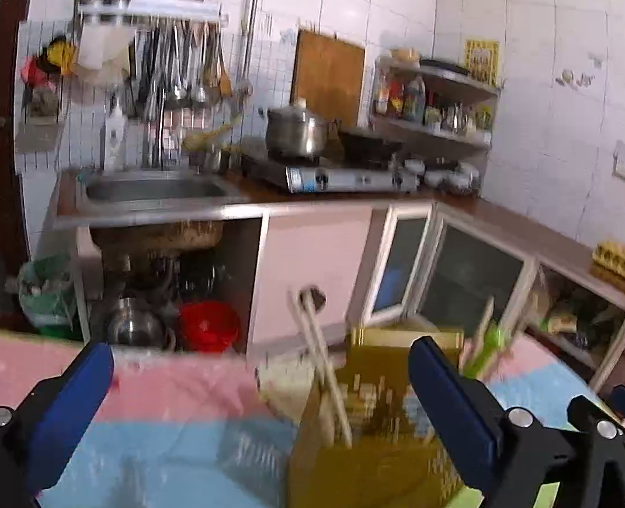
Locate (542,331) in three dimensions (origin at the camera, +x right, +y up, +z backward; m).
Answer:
(0.980, -0.324, -1.275)

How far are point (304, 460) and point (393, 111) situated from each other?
1.97 metres

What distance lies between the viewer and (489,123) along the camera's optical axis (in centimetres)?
183.3

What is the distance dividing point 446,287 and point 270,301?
0.86m

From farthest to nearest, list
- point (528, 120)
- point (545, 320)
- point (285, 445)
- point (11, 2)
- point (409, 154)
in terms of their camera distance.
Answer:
1. point (409, 154)
2. point (528, 120)
3. point (545, 320)
4. point (11, 2)
5. point (285, 445)

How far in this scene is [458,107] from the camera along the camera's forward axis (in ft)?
5.88

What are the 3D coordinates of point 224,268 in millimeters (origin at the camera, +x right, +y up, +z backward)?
(-339, -57, -1361)

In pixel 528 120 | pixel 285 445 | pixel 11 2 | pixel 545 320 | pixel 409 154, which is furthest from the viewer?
pixel 409 154

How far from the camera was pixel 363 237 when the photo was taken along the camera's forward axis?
1.51 meters

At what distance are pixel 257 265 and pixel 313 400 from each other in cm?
93.8

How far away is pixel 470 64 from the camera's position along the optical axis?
1864 mm

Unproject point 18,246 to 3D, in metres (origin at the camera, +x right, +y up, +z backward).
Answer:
(-1.195, 0.021, -1.126)

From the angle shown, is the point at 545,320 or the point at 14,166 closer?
the point at 14,166

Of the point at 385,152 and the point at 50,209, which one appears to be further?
the point at 385,152

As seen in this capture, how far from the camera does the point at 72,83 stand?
1.02 metres

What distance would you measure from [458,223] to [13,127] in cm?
188.9

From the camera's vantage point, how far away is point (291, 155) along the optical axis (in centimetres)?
129.9

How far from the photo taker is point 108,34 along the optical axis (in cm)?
90.6

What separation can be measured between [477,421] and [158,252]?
42.19 inches

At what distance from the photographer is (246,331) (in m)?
1.30

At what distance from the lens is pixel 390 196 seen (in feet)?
4.84

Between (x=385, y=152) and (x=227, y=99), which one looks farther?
(x=385, y=152)

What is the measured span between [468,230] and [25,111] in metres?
1.80
